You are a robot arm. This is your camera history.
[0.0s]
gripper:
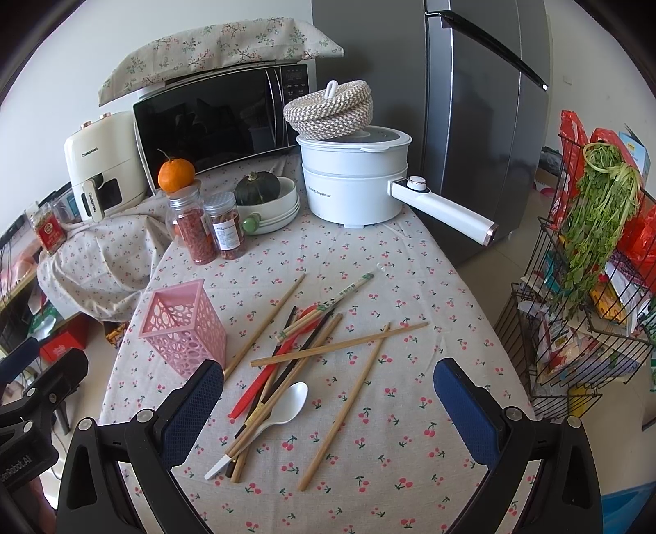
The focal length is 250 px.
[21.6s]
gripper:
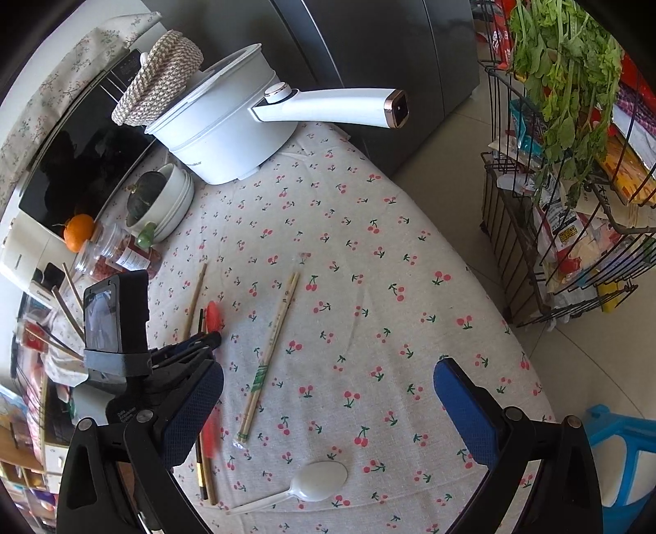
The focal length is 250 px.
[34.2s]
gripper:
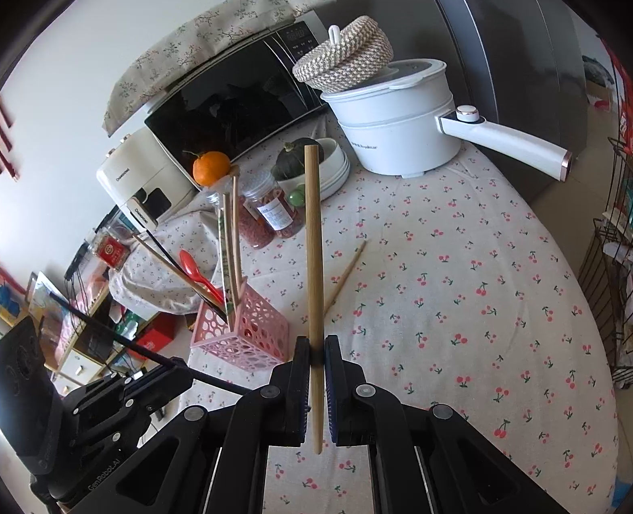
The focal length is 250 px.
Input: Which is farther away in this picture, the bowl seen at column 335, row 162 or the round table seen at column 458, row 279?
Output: The bowl.
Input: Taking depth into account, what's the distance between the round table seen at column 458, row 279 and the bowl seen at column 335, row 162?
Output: Approximately 11.6in.
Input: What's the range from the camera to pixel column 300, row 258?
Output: Approximately 15.9in.
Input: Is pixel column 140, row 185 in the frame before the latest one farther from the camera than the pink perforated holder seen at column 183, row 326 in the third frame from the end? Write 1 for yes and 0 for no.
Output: 1
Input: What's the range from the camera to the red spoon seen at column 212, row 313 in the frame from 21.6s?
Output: Approximately 11.0in.
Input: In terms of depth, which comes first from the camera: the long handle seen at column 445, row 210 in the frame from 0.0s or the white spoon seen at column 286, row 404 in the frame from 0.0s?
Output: The white spoon.
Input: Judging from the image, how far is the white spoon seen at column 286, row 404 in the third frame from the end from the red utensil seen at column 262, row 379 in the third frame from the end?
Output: Approximately 1.7in.
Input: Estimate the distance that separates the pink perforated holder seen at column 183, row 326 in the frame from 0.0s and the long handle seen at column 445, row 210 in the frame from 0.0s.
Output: Approximately 15.7in.
